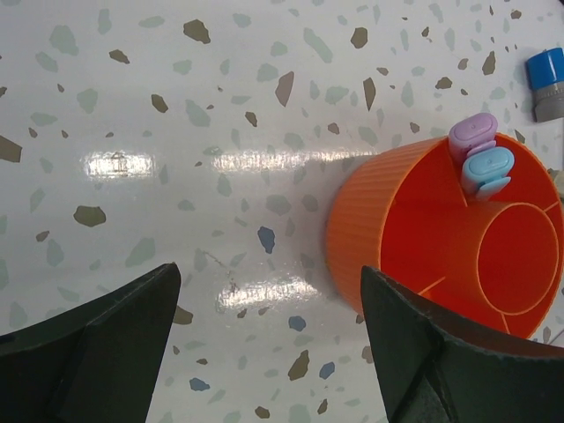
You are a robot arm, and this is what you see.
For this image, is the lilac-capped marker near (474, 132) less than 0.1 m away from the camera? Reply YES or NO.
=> NO
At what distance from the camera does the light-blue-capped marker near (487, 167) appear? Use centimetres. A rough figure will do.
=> About 17 cm
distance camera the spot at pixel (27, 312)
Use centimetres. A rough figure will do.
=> About 22 cm
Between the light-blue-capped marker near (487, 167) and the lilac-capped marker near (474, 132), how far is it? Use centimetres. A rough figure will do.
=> About 2 cm
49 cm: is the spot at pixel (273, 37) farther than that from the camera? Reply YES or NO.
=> NO
